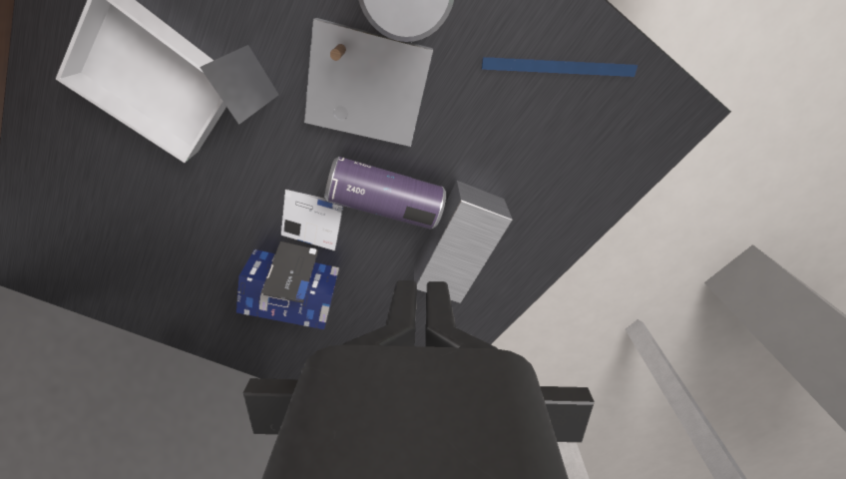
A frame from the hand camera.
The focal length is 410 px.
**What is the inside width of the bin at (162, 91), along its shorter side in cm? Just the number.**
9.8

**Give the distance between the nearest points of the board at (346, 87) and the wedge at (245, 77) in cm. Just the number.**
3.2

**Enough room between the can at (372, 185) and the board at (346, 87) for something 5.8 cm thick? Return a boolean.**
False

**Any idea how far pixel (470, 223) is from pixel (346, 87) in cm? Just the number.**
20.0

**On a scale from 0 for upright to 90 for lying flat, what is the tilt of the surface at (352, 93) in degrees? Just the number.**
90

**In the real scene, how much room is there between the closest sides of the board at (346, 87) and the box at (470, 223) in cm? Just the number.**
7.4

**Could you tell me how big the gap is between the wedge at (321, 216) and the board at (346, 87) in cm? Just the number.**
9.4

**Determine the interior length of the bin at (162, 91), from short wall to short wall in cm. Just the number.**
12.5

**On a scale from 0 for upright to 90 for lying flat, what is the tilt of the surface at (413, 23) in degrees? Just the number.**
90

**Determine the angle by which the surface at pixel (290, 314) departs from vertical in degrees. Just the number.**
90

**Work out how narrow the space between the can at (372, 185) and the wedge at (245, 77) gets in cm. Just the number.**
8.7

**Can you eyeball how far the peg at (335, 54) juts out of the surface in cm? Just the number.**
3.5

